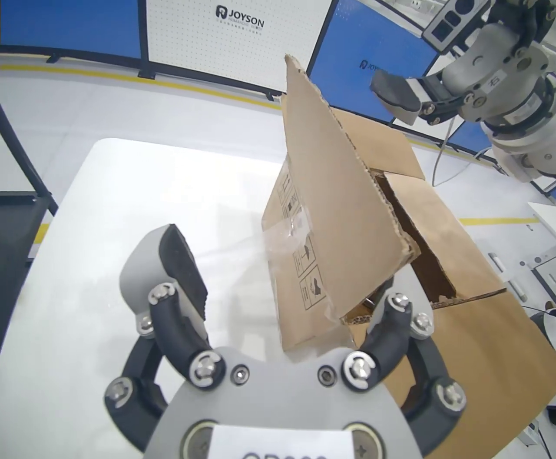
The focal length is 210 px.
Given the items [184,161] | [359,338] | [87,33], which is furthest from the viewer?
[87,33]

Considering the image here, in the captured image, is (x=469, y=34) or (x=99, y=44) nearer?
(x=469, y=34)

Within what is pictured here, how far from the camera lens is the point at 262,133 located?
5.954 feet

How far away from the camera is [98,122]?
1.213 metres

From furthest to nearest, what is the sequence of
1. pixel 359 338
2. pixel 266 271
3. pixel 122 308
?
pixel 266 271 > pixel 122 308 > pixel 359 338

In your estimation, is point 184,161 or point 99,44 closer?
point 184,161

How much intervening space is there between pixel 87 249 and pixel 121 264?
53mm

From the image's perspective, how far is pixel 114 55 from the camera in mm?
1563

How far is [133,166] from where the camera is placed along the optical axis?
39.3 centimetres

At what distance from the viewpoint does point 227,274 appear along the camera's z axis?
333 mm

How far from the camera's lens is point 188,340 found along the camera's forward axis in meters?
0.064

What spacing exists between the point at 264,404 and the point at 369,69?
2.909 meters

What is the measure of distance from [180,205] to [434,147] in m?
4.064

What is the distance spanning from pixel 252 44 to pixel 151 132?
123.2 centimetres

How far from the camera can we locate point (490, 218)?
7.969ft

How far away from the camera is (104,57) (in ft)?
5.093

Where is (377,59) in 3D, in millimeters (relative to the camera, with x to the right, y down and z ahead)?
(986, -1794, 2082)

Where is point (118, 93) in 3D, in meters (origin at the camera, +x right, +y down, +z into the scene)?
(-1.218, -1.004, 1.444)

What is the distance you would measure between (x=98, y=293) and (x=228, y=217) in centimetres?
22.4

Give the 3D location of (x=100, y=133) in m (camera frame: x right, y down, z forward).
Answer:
(-1.090, -0.570, 1.167)

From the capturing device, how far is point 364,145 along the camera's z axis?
1.212 ft

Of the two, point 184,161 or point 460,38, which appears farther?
point 184,161

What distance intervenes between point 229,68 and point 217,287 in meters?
2.261
